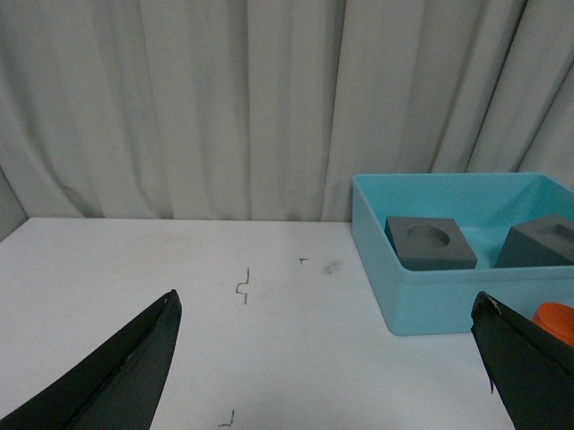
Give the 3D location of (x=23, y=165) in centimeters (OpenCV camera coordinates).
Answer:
(-40.6, -8.5, 54.8)

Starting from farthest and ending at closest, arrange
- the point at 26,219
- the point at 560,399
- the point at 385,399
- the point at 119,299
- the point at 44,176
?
the point at 26,219 > the point at 44,176 > the point at 119,299 > the point at 385,399 > the point at 560,399

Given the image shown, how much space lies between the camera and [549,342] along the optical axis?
78 mm

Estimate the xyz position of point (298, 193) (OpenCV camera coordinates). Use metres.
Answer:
(0.019, -0.043, 0.583)

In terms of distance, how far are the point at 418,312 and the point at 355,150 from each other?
251mm

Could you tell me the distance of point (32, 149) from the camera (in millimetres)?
527

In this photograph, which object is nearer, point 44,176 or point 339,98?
point 339,98

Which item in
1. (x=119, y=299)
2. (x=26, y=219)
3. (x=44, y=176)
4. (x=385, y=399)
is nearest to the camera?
(x=385, y=399)

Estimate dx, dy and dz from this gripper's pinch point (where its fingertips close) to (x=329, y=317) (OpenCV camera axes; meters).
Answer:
(0.043, 0.096, 0.331)

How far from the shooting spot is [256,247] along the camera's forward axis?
551 millimetres

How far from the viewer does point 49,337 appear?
1.324 ft

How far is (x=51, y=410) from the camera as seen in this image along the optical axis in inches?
2.37

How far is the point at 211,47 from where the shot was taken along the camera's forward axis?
1.488ft

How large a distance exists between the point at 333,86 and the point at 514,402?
46.1 centimetres

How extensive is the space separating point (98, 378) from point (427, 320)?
15.16 inches

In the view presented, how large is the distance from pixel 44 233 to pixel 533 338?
0.672m

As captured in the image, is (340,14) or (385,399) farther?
(340,14)

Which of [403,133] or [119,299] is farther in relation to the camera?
[403,133]

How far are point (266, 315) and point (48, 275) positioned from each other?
313 millimetres

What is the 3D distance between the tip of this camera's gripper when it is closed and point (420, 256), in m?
0.330

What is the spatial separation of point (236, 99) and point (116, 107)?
0.166m

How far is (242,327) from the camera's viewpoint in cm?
41.8

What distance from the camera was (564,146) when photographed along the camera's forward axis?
0.538m

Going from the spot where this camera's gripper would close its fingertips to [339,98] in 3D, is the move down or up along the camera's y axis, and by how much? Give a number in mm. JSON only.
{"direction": "up", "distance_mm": 184}

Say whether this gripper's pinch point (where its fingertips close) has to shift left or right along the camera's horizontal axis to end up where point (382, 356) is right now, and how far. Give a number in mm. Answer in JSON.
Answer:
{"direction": "right", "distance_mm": 95}

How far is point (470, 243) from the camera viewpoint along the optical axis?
0.567 m

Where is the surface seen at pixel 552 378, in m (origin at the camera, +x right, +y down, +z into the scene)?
(0.055, 0.033, 0.073)
